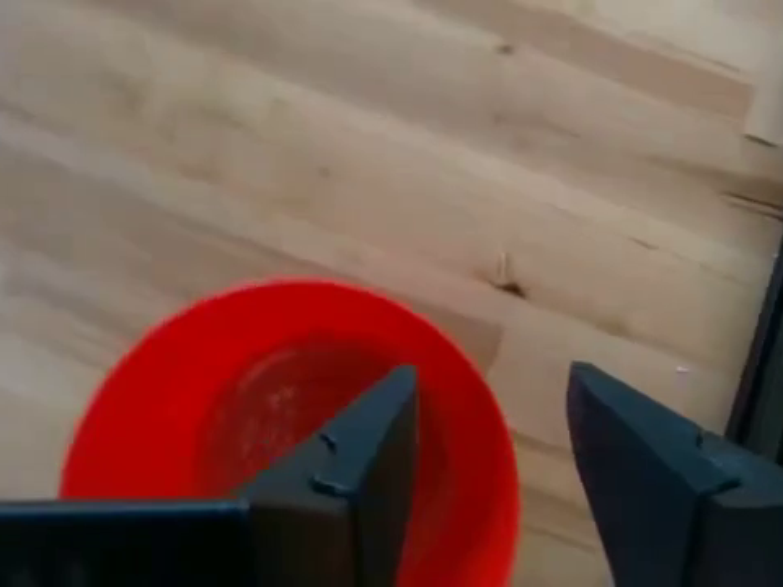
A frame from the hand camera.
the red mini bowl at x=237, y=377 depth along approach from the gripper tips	2.2 in
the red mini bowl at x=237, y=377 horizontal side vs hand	Left
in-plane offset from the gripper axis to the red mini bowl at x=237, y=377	Left: 3.1 in and down: 1.1 in
